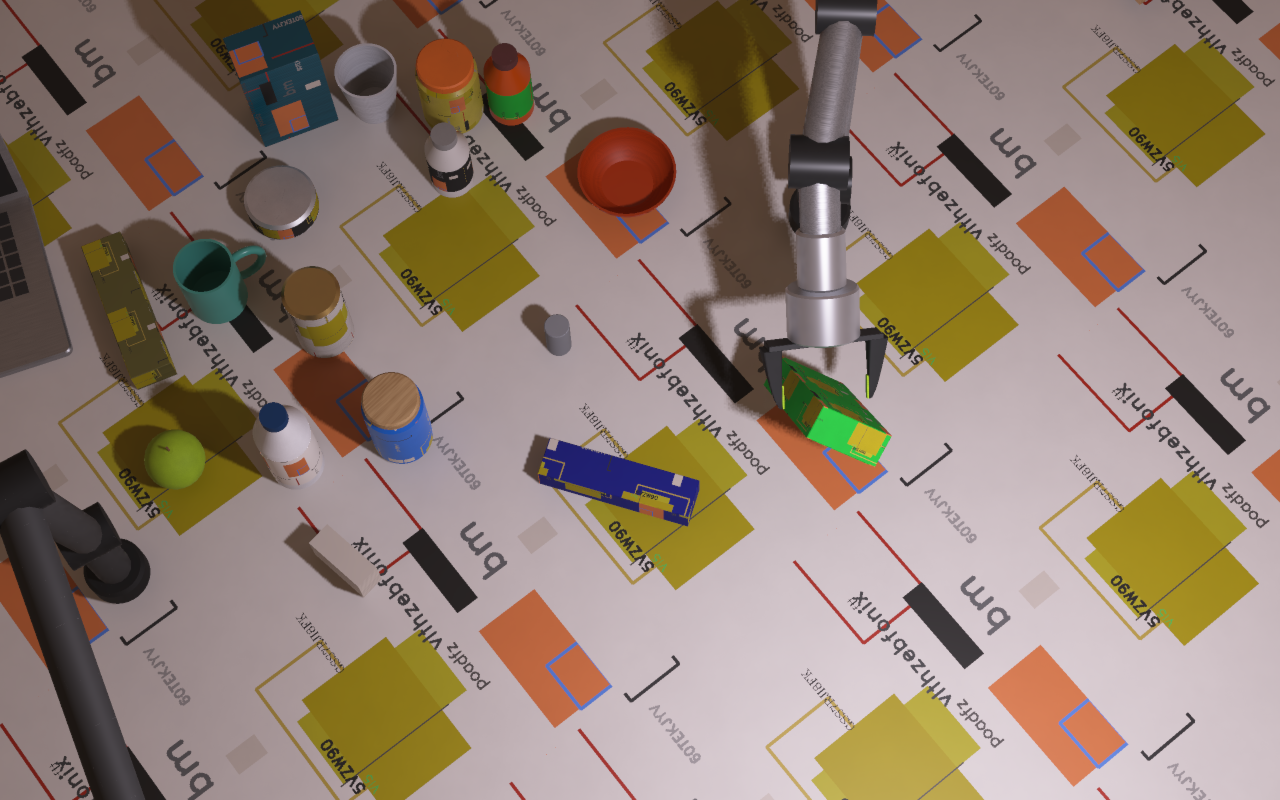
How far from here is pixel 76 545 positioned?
2118 mm

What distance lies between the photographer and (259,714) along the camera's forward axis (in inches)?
90.86

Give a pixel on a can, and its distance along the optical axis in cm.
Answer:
(281, 202), 248.5 cm

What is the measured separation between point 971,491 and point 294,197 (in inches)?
33.85

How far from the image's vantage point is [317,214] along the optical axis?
251.1 cm

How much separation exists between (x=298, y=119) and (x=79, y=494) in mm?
513

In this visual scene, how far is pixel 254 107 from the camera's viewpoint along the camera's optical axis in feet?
8.07

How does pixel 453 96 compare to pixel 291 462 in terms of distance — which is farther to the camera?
pixel 453 96

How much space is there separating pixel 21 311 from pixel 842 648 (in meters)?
1.03

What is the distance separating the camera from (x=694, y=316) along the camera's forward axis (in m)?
2.47

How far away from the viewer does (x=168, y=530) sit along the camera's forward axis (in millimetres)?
2382

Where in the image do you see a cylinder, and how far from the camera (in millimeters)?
(557, 335), 2397 millimeters

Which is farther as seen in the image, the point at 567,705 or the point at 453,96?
the point at 453,96

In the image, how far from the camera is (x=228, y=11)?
103.00 inches

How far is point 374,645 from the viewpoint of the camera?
233.3cm

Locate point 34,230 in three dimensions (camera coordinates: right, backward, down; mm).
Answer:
(-718, -2502, -201)

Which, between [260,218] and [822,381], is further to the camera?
[260,218]

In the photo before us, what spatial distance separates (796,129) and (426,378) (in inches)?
21.31

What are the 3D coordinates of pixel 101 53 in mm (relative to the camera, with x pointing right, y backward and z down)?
(-663, -2598, -427)
